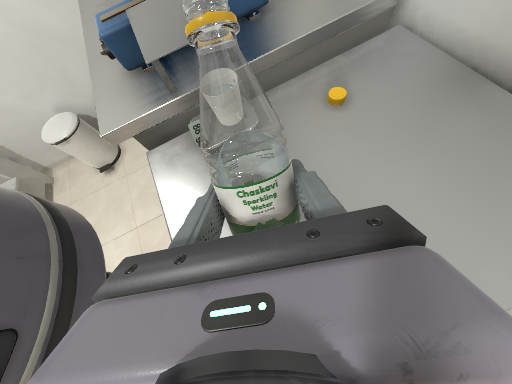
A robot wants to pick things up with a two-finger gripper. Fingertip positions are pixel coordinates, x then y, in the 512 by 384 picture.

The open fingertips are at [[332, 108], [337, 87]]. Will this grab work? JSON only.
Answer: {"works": true}

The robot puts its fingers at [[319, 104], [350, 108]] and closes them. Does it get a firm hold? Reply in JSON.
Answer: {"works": false, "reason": "slips"}

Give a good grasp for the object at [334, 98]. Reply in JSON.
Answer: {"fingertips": [[321, 96], [352, 100]]}

